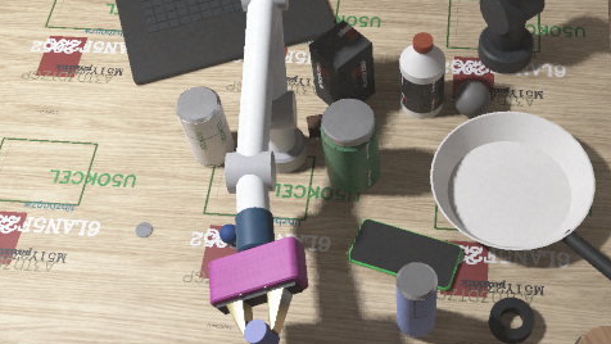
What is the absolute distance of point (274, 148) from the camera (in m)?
1.266

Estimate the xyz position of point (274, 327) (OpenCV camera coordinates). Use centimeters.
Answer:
(-3.7, 18.5, 98.4)

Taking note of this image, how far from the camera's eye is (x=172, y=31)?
4.793ft

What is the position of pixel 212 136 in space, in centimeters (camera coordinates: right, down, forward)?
(-13.6, -5.1, 125.0)

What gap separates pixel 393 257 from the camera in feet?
3.896

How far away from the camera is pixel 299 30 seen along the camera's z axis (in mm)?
1434

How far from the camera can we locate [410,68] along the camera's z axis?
124.1 cm

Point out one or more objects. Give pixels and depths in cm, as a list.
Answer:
- cylinder (261, 335): 97.4 cm
- bottle (422, 77): 123.8 cm

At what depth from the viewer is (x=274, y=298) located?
100.0 cm

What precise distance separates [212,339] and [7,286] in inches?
12.51

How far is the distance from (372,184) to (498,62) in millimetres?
297

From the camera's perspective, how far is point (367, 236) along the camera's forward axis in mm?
1210

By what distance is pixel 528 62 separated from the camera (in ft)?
4.428
